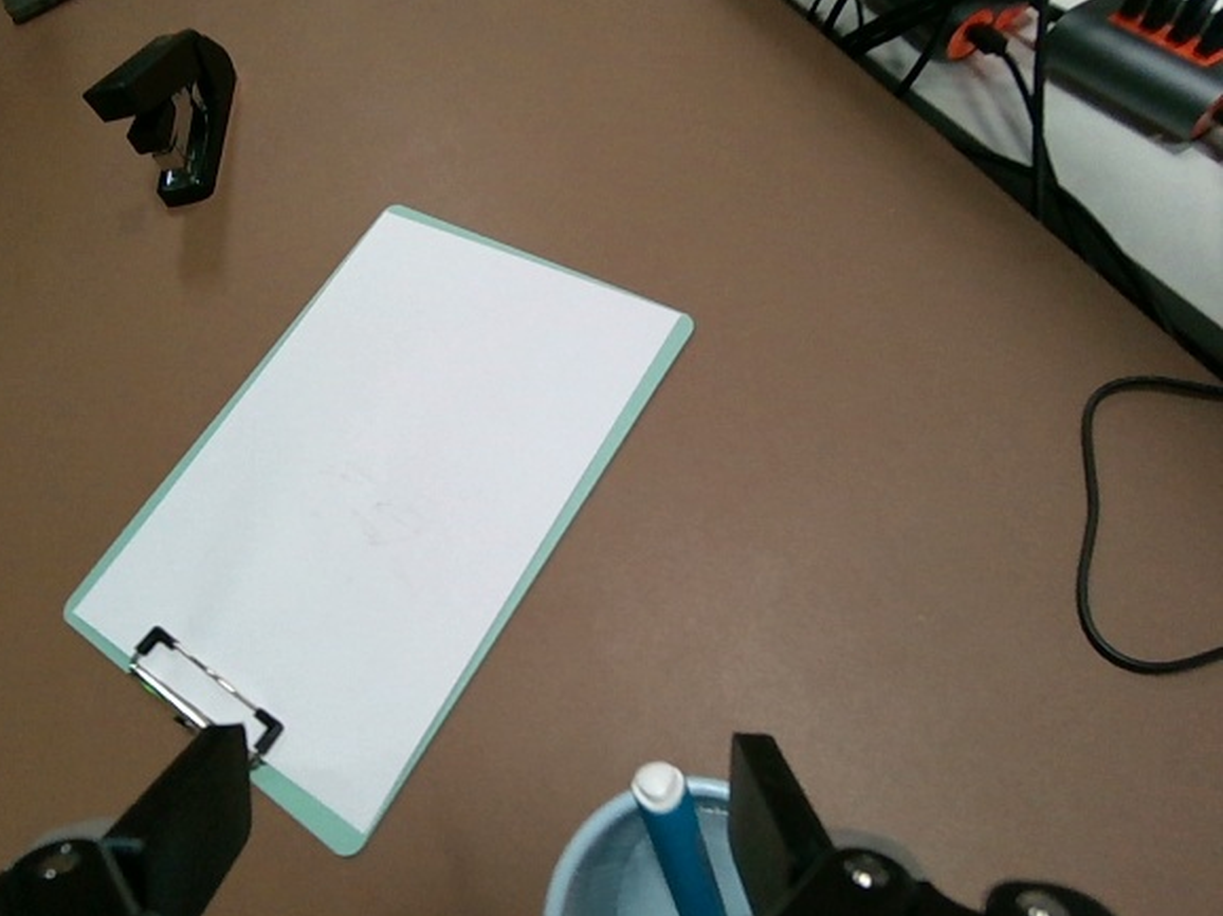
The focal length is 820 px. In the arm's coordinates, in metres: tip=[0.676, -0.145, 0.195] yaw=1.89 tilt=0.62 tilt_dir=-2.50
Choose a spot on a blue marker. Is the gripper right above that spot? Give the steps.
Blue marker: pixel (684, 853)
Going straight down, the gripper lands at: (632, 808)
Error right in the picture ≈ 0.028 m
Error up in the picture ≈ -0.019 m
Picture right, in the arm's axes = (cos(yaw), sin(yaw)) = (cos(1.89), sin(1.89)) = (-0.314, 0.949)
Picture up, in the arm's axes = (-sin(yaw), cos(yaw)) = (-0.949, -0.314)
Move = error right × picture right + error up × picture up = 0.028 × (-0.314, 0.949) + (-0.019) × (-0.949, -0.314) = (0.009, 0.033) m
New position = tip + move = (0.676, -0.145) + (0.009, 0.033) = (0.685, -0.112) m
Distance to move = √(0.009² + 0.033²) = 0.034 m
Lined up (within 0.02 m)? 0.034 ≥ 0.02, so no
